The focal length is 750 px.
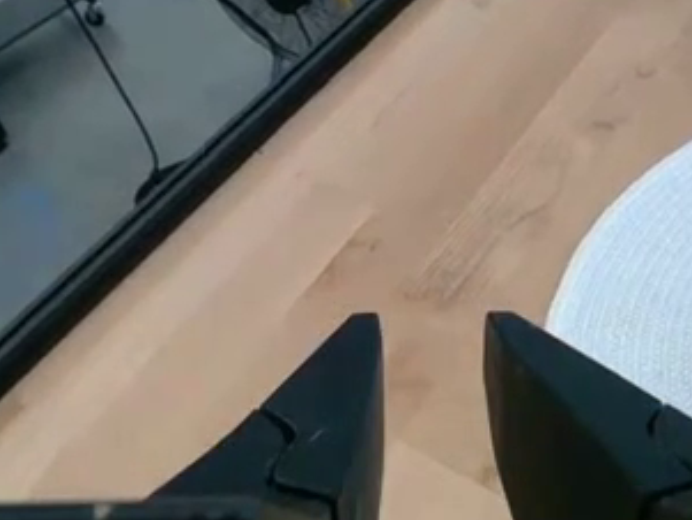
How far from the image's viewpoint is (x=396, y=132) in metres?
0.465

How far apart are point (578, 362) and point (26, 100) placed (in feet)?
9.017

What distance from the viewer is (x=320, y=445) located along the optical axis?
6.9 centimetres

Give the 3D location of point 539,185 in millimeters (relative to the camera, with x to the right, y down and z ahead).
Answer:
(105, -41, 399)

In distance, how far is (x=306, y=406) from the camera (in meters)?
0.077

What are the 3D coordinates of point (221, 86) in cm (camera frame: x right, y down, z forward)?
(-37.3, -52.5, 222.3)

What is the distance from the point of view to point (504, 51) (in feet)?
1.603

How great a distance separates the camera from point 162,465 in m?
0.351

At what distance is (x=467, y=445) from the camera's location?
0.314m

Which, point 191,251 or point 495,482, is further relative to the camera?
point 191,251

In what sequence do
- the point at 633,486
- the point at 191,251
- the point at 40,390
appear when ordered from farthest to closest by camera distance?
the point at 191,251 > the point at 40,390 > the point at 633,486

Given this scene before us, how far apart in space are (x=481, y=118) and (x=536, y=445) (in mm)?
385

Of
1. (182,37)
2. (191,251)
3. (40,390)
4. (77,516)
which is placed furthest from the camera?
(182,37)

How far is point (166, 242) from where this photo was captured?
0.458 m

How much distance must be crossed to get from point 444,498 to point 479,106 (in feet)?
0.816

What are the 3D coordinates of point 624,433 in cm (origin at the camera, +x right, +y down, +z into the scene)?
(2.6, 1.6, 7.0)

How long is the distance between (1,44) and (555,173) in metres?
2.741

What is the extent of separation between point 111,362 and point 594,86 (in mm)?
319

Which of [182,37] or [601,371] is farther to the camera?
[182,37]

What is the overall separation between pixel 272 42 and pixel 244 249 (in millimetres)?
1721

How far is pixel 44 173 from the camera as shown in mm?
2187

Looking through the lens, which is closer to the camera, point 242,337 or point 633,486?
point 633,486

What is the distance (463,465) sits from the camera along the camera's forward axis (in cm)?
30.8
